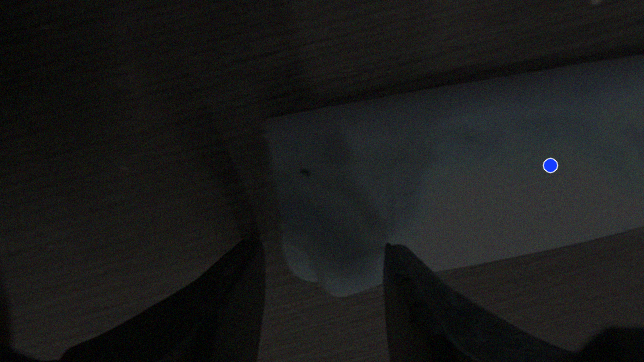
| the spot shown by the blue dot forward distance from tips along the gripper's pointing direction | 1.3 centimeters |
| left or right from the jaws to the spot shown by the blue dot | right |
